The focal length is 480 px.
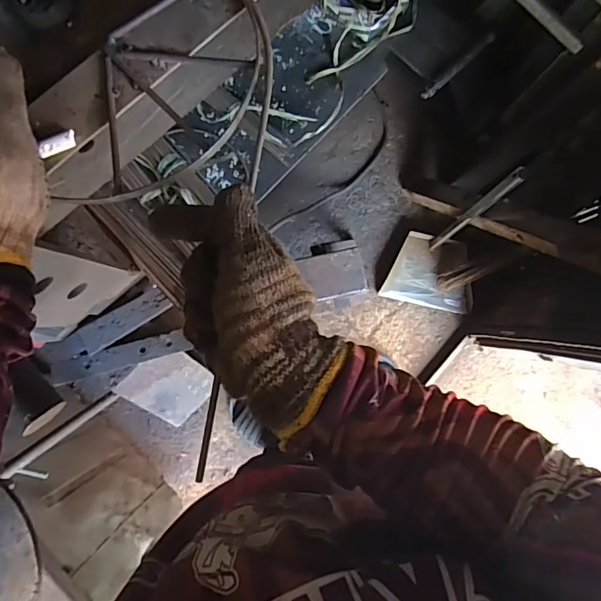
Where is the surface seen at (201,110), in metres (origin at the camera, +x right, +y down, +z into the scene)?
(-0.193, -0.374, 0.904)

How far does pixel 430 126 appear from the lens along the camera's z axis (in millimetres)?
1265

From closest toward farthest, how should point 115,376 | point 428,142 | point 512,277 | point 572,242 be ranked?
point 572,242 → point 115,376 → point 512,277 → point 428,142

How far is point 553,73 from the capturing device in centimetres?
92.1

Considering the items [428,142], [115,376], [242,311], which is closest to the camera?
[242,311]

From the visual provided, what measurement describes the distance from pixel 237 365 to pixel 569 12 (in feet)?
3.238

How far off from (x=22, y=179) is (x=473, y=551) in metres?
0.359

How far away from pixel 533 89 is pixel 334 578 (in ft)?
3.586

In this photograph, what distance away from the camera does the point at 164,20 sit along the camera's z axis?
1.153 feet

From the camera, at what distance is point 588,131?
2.839ft

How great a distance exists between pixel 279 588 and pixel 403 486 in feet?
0.294

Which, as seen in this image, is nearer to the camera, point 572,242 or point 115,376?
point 572,242

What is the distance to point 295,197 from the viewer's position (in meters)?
1.292

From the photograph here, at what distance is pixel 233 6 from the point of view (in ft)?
1.157

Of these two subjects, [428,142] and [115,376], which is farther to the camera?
[428,142]

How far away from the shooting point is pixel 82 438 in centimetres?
117.0

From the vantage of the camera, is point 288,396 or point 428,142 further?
point 428,142

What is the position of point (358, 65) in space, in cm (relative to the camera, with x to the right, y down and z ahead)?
(11.9, -47.8, 91.4)

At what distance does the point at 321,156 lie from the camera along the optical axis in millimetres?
1290

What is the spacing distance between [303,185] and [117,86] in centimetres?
96.8

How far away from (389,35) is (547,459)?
88.5 centimetres

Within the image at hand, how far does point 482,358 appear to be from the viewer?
1273mm

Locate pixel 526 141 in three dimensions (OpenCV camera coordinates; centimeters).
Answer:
(49.2, -34.9, 98.8)
